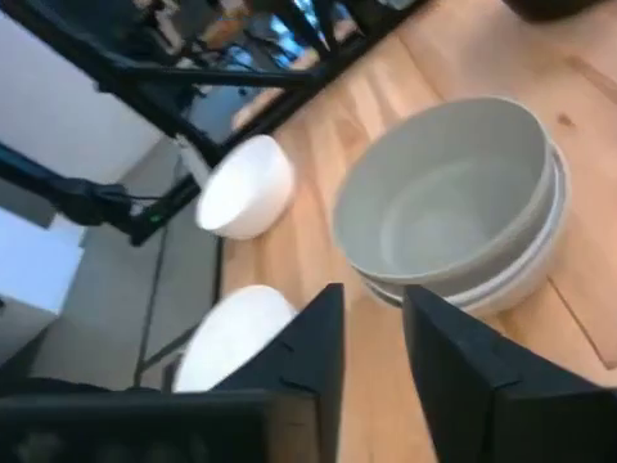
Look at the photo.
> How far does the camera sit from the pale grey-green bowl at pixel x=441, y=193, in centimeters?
Approx. 37.0 cm
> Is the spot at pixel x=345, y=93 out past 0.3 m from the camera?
Yes
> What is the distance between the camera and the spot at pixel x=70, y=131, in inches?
Approx. 169.3 in
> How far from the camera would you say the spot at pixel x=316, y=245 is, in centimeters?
Approx. 49.0 cm
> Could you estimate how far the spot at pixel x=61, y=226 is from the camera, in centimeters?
Approx. 418.8 cm
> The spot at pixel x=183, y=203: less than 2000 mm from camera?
Yes
